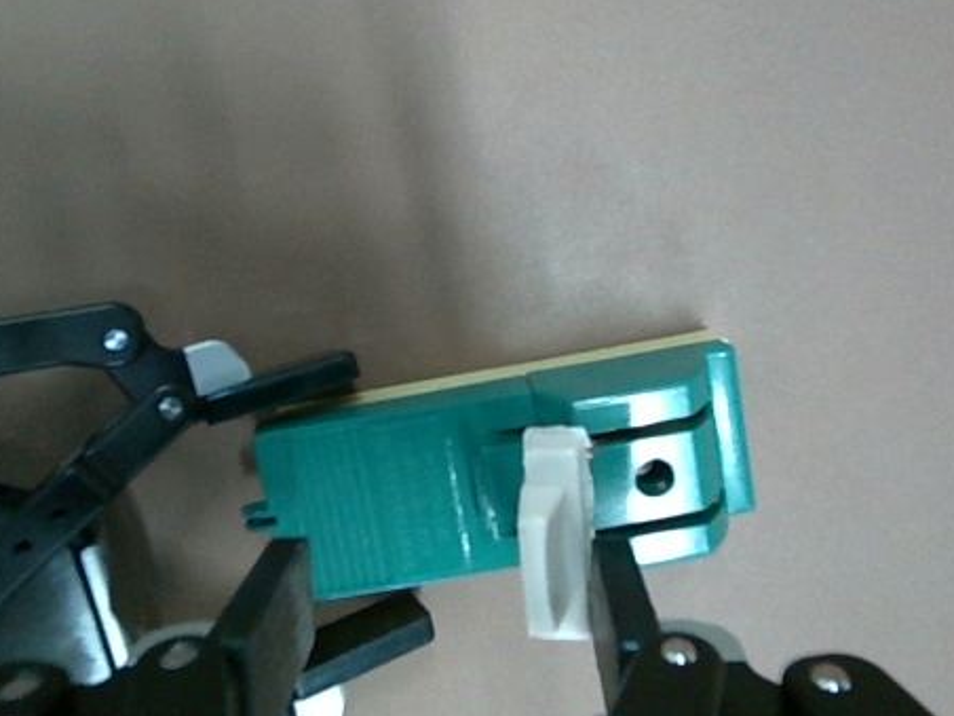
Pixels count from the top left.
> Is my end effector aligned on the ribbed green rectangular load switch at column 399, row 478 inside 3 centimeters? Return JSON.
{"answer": true}
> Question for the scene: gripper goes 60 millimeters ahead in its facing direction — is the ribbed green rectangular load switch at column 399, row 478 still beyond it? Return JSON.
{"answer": false}
